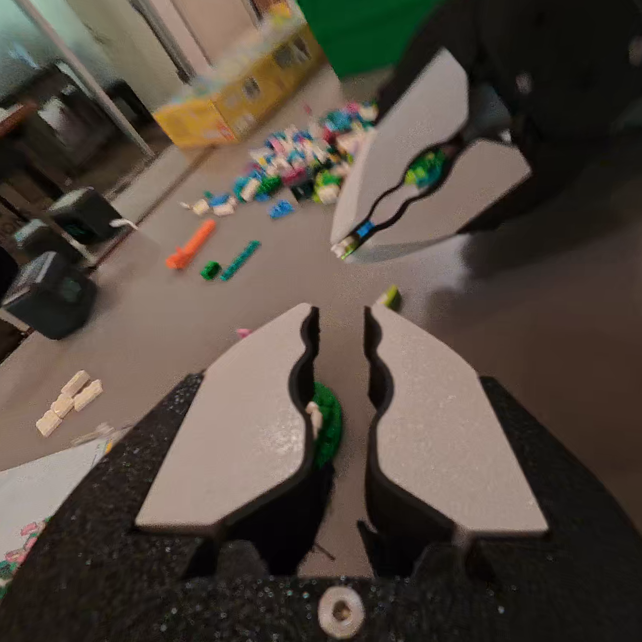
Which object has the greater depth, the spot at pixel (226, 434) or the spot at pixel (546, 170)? spot at pixel (546, 170)
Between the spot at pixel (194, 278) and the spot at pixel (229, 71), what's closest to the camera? spot at pixel (194, 278)
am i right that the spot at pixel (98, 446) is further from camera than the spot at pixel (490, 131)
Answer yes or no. yes
